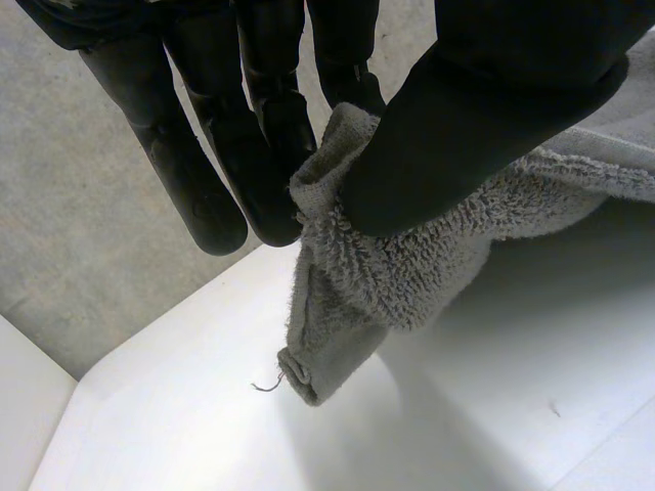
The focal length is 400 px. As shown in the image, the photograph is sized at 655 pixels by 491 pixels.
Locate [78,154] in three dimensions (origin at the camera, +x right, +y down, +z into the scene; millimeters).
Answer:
(-341, -129, 544)

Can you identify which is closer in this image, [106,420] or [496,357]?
[496,357]

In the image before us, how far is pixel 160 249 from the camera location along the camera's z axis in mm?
609

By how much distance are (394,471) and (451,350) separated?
0.081 m

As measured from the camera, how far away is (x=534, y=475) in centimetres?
16.8

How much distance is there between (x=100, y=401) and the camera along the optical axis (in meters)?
0.486

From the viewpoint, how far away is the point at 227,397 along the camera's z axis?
1.126 ft

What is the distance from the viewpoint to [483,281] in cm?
28.7

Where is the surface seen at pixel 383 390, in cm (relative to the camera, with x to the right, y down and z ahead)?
(3.5, 9.0, 25.5)

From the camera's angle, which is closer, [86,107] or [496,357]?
[496,357]

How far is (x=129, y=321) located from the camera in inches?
24.42

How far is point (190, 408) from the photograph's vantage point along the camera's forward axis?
359mm

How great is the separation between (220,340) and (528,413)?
1.097 ft

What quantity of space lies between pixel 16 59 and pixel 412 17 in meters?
0.564

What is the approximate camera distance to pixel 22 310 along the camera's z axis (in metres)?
0.569

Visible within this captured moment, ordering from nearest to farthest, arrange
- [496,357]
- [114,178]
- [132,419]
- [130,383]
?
[496,357] < [132,419] < [130,383] < [114,178]

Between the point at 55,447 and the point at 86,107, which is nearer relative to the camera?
the point at 55,447

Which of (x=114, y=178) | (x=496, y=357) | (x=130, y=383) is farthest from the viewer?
(x=114, y=178)

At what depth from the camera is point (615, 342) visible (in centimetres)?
19.7

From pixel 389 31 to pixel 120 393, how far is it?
64.6 centimetres

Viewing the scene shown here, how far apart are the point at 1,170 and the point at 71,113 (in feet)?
0.381

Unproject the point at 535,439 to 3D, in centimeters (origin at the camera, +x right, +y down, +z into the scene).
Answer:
(9.4, 8.6, 18.0)

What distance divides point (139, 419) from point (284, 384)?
0.180 meters
